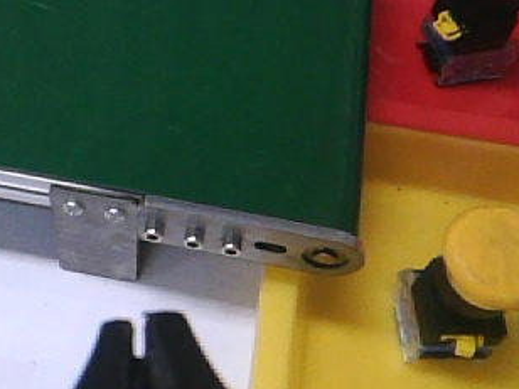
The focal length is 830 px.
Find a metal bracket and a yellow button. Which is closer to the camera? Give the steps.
Metal bracket: pixel (95, 221), depth ≈ 31.1 cm
Yellow button: pixel (502, 266), depth ≈ 27.5 cm
Depths: 27.5 < 31.1
Closer: yellow button
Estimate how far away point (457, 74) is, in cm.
39.9
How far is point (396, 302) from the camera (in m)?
0.339
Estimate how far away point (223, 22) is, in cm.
33.8
